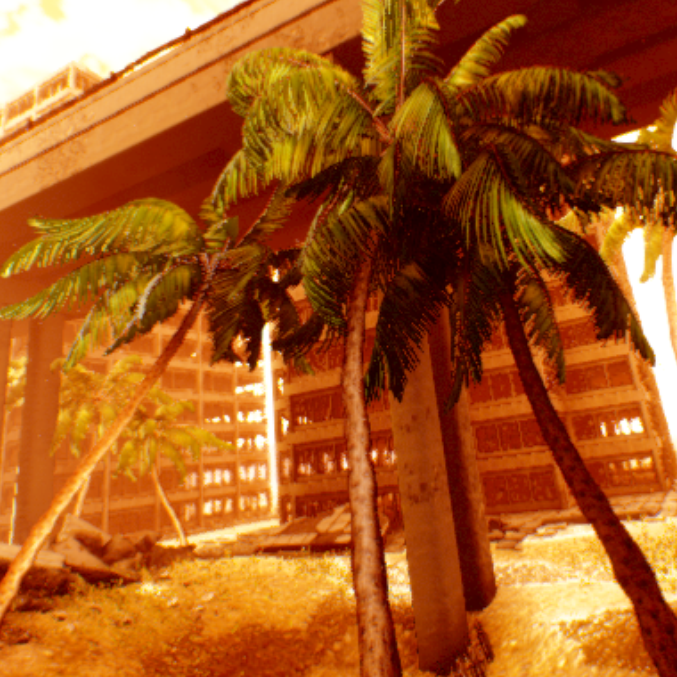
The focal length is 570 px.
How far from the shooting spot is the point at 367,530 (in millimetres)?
6691

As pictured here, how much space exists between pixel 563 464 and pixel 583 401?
105ft

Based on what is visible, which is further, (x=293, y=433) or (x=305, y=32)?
(x=293, y=433)

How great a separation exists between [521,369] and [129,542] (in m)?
19.1

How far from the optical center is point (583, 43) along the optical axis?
16.9 m

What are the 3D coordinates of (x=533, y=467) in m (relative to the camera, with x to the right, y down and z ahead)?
(11.60, 7.41, 33.41)

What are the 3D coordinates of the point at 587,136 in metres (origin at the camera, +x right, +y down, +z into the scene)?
(4.39, -3.57, 9.28)

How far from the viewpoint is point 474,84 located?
877 centimetres

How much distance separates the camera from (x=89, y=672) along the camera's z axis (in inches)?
576

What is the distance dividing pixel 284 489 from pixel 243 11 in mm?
32477

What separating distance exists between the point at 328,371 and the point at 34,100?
4514cm

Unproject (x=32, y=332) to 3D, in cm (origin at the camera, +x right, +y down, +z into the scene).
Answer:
(-1703, -63, 3450)

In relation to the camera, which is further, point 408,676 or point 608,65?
point 608,65

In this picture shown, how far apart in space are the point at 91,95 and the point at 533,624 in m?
24.6

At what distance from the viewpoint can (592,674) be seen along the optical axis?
13721 mm

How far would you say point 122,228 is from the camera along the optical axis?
11550 mm

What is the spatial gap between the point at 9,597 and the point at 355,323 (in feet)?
38.2

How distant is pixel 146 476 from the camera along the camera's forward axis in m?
61.4

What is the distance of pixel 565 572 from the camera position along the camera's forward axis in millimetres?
19934

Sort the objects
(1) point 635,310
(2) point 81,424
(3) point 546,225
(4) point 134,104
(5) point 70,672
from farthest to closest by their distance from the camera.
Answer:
1. (1) point 635,310
2. (2) point 81,424
3. (4) point 134,104
4. (5) point 70,672
5. (3) point 546,225

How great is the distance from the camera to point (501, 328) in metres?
35.4

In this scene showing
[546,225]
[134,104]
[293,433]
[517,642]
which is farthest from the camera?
[293,433]

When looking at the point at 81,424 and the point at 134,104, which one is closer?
the point at 134,104
